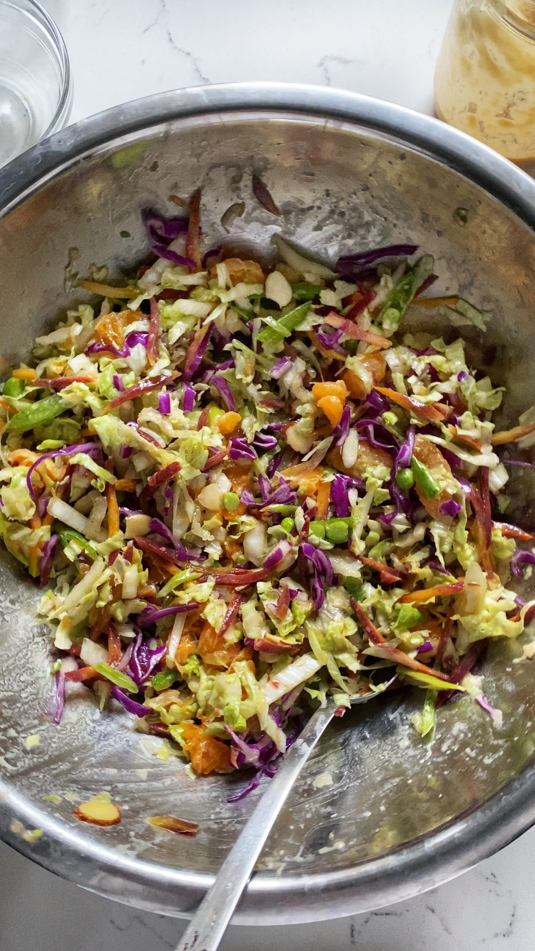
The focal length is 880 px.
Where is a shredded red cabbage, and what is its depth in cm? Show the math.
Position in the image: (371, 257)
Opposite edges: (336, 267), (417, 244)
Size in the image = sqrt((417 - 336)^2 + (267 - 244)^2) = 84 px
Physical size ≈ 4.7 cm
Depth = focal length * physical size / size in the image = 880 * 4.7 / 84 = 49.2 cm
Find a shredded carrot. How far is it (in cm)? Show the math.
Position in the image: (416, 405)
Opposite edges: (373, 388), (445, 417)
Size in the image = sqrt((445 - 373)^2 + (417 - 388)^2) = 78 px
Physical size ≈ 4.2 cm
Depth = focal length * physical size / size in the image = 880 * 4.2 / 78 = 47.4 cm
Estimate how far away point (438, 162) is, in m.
0.434
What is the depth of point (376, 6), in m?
0.582
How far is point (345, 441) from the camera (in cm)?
49.1
